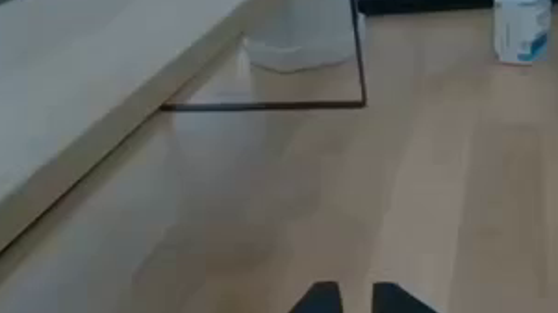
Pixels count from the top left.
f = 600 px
Q: How far is it from the point at 388,145 over to the point at 184,230? I need it in mm. No need to be exact.
A: 165 mm
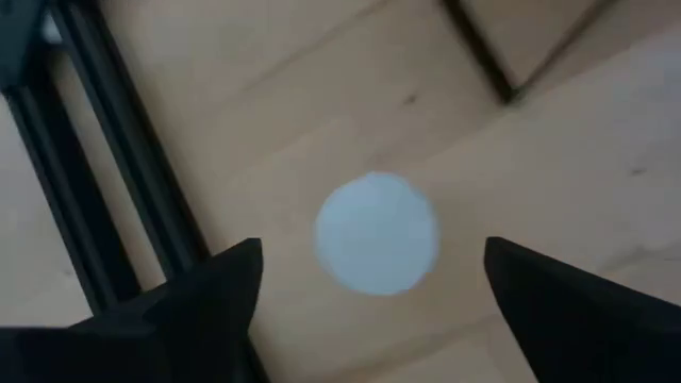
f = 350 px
Q: How far is it from the point at 569,256 over to the point at 318,271? I need it in mm. No need to be exact.
A: 132 mm
